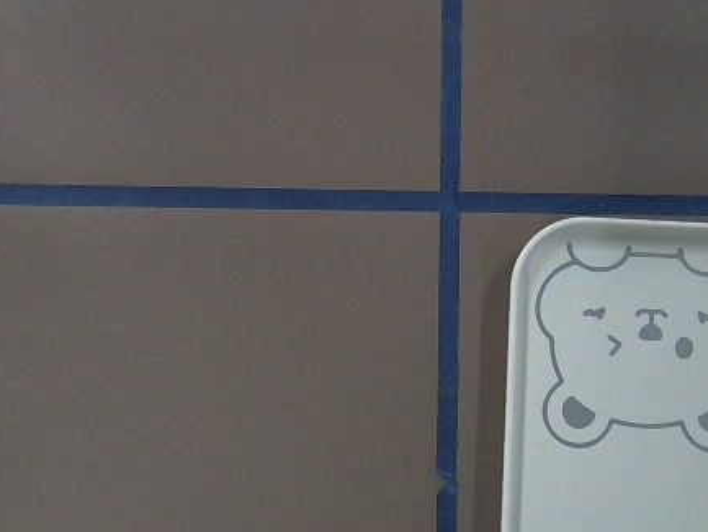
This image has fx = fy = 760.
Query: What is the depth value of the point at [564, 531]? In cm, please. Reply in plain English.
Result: From where the picture was taken, the point at [564, 531] is about 35.7 centimeters away.
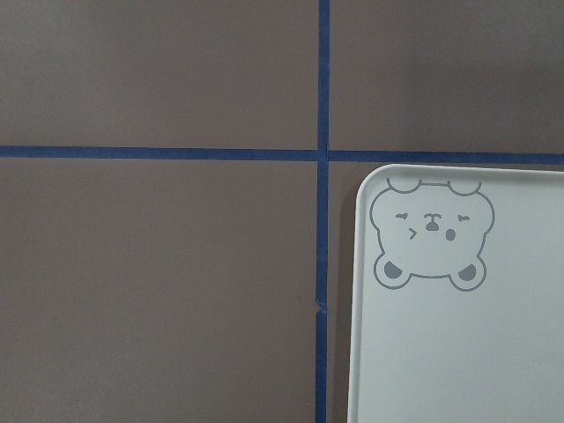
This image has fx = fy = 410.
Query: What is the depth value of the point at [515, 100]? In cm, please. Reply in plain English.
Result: From where the picture was taken, the point at [515, 100] is about 37.0 centimeters away.
